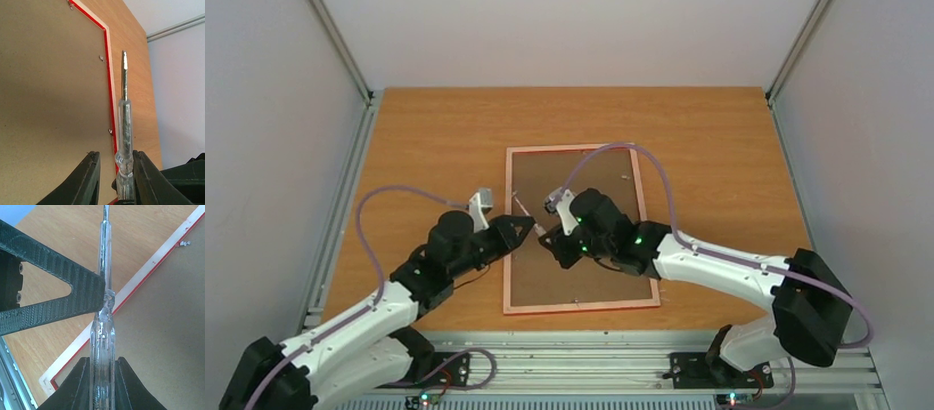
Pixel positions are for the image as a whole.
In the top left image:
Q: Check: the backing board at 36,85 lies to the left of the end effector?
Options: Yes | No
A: Yes
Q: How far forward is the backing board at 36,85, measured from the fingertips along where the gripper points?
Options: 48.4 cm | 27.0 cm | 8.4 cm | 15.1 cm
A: 15.1 cm
